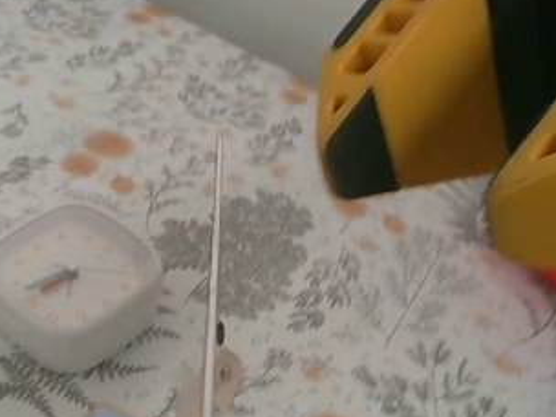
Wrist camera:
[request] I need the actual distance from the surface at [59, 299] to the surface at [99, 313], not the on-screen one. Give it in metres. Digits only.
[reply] 0.025
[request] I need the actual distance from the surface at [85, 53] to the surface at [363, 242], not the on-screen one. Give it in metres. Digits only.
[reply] 0.331
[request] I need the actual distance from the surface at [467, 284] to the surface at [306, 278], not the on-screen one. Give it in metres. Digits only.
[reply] 0.132
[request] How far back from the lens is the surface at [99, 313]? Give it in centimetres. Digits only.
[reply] 38.9
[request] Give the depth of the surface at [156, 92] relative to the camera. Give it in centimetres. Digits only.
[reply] 66.8
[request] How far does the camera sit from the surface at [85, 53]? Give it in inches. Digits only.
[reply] 27.2
